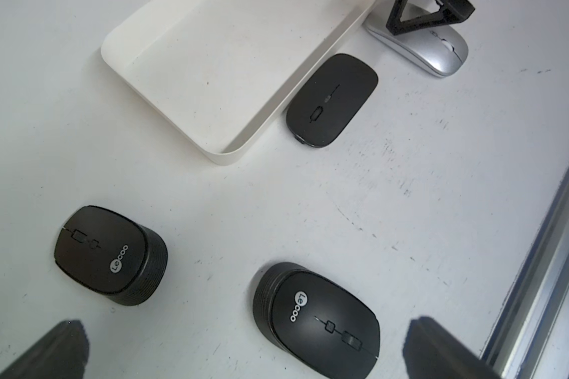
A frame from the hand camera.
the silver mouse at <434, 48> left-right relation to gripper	right
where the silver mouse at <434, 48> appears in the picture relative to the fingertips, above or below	above
